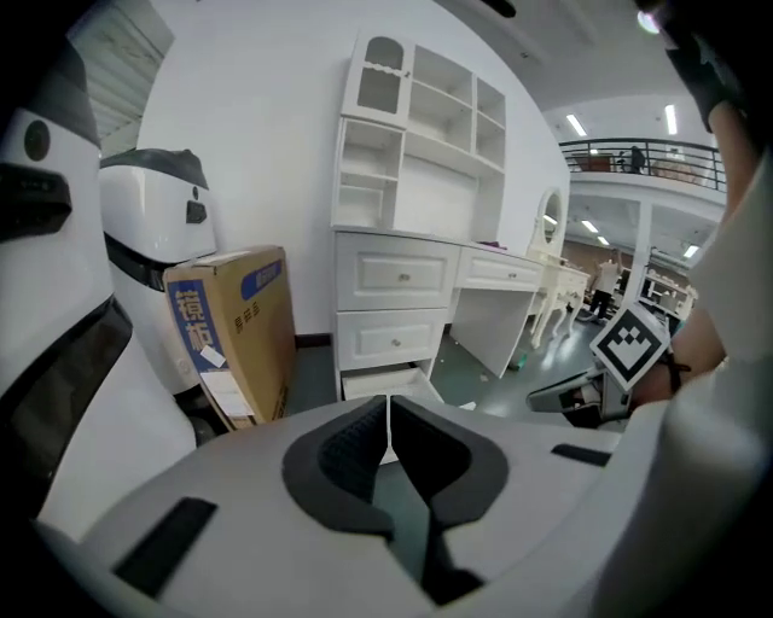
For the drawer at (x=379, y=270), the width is 204 mm.
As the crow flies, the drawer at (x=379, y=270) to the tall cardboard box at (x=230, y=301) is 391 mm.
